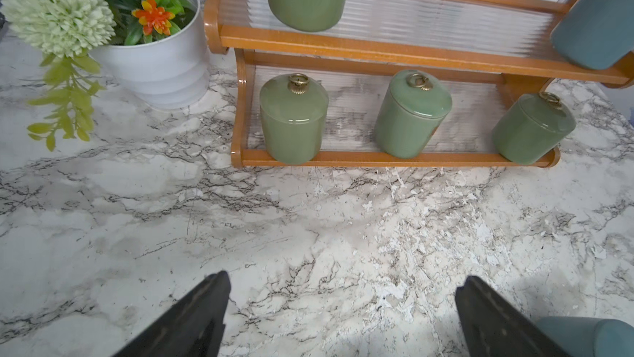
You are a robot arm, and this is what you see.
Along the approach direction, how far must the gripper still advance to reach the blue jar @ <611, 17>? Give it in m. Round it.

Approximately 0.20 meters.

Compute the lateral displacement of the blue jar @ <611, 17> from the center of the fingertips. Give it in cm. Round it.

Best guess: 26 centimeters right.

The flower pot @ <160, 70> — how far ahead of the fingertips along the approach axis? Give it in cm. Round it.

About 21 centimeters along the axis.

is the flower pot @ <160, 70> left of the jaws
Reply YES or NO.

YES

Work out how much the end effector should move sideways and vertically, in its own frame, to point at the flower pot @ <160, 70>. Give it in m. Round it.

The gripper should go 0.20 meters left and 0.04 meters up.

